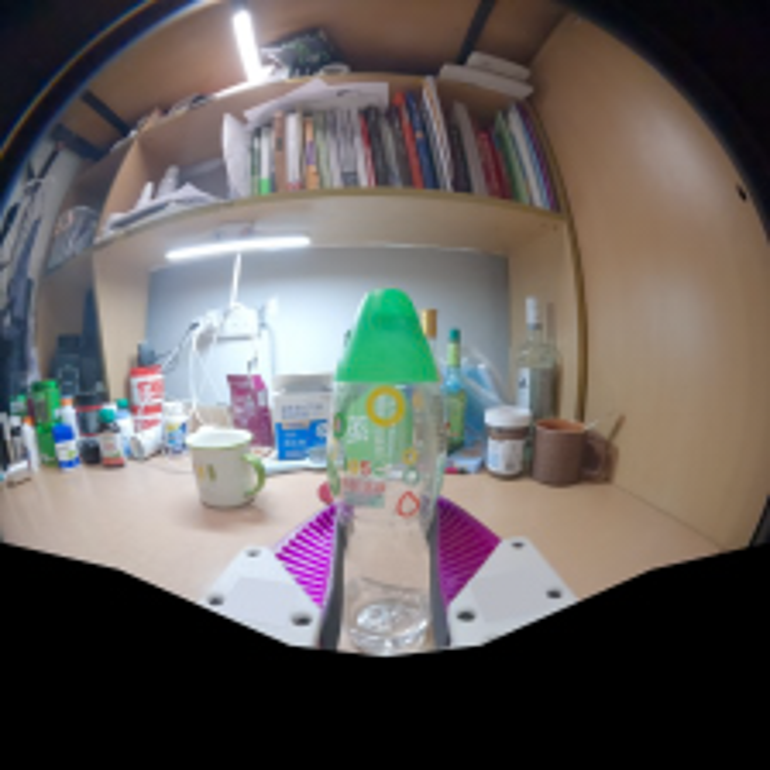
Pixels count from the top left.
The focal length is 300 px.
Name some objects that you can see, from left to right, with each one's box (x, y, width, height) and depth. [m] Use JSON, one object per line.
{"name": "white mug", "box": [186, 430, 79, 79], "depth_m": 0.328}
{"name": "purple package", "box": [227, 375, 48, 72], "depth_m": 0.565}
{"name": "book", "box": [406, 93, 34, 96], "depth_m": 0.404}
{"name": "book", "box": [447, 120, 24, 72], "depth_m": 0.422}
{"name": "book", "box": [454, 103, 34, 93], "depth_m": 0.413}
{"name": "book", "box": [474, 127, 28, 69], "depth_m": 0.448}
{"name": "clear glass bottle", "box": [516, 296, 44, 123], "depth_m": 0.513}
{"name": "brown mug", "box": [533, 419, 79, 66], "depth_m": 0.386}

